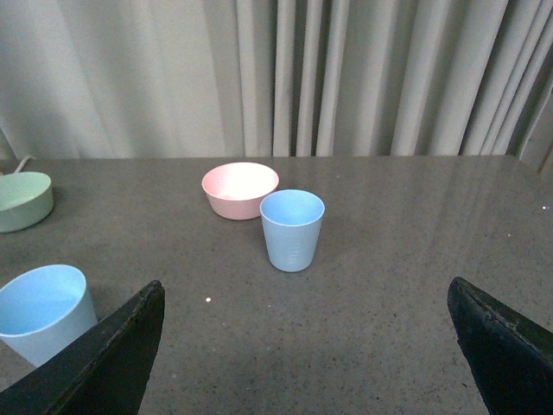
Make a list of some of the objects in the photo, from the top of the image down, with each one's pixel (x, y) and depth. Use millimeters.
1. pink bowl: [235, 191], 607 mm
2. light green bowl: [26, 198], 576 mm
3. light blue cup: [292, 219], 455 mm
4. light blue cup: [44, 309], 340 mm

